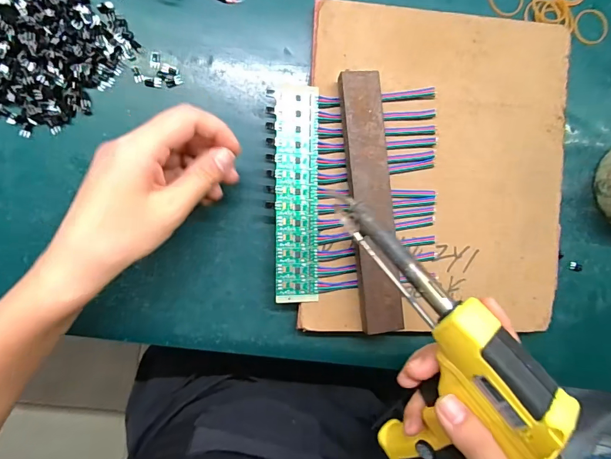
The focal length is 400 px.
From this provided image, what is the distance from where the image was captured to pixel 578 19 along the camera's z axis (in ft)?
1.16

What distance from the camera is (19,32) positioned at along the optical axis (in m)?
0.30

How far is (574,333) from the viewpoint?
347 mm

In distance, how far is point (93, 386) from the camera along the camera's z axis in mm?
1085

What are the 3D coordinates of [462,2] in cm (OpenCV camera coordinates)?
(13.7, -19.6, 33.5)

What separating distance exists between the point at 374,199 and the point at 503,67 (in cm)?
16.4

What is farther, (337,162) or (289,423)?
(289,423)

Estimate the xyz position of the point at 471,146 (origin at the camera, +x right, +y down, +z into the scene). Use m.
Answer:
(0.137, -0.068, 0.319)

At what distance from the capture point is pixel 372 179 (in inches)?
11.64

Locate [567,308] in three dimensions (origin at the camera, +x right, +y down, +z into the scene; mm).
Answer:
(237, 71, 342)

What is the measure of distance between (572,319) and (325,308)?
22.7cm

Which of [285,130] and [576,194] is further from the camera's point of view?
[576,194]

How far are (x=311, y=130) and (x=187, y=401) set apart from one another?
0.29m

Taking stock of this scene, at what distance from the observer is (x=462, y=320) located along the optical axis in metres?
0.21

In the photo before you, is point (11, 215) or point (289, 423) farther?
point (289, 423)

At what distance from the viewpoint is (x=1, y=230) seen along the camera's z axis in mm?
319

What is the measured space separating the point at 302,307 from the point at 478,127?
204 mm

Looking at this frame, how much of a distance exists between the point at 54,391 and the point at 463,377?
3.728ft

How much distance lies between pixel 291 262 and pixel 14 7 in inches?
10.43

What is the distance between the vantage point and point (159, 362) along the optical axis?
47.0 centimetres

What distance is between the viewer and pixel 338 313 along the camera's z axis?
1.023 feet
